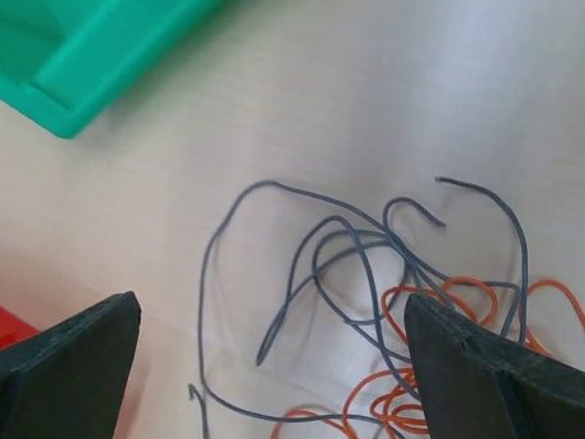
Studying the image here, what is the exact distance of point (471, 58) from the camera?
0.19 metres

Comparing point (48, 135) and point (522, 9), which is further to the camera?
point (48, 135)

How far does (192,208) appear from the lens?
0.781ft

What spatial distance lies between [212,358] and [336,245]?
3.34 inches

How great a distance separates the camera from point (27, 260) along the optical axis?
28.1 centimetres

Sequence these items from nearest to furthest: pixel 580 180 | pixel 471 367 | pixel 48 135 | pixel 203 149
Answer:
pixel 471 367
pixel 580 180
pixel 203 149
pixel 48 135

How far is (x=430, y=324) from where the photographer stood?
122 mm

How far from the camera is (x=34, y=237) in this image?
27.8 centimetres

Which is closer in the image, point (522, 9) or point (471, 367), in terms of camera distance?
point (471, 367)

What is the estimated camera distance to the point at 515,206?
0.19 meters

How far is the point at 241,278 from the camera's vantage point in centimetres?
23.0

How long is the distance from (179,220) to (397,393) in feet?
0.42

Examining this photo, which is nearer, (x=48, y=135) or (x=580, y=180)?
(x=580, y=180)

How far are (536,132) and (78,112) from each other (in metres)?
0.19

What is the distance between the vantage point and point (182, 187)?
0.24m

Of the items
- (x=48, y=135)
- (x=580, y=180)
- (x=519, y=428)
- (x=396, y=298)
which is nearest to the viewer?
(x=519, y=428)

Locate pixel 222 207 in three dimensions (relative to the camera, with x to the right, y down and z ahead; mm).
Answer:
(-32, -5, 232)

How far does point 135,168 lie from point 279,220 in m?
0.08

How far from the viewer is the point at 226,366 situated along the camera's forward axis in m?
0.23

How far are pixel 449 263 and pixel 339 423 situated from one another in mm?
86

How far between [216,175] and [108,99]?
57 millimetres

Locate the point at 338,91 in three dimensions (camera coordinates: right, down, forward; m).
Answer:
(0.019, -0.053, 0.209)

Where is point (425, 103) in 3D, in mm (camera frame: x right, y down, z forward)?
(52, -45, 196)
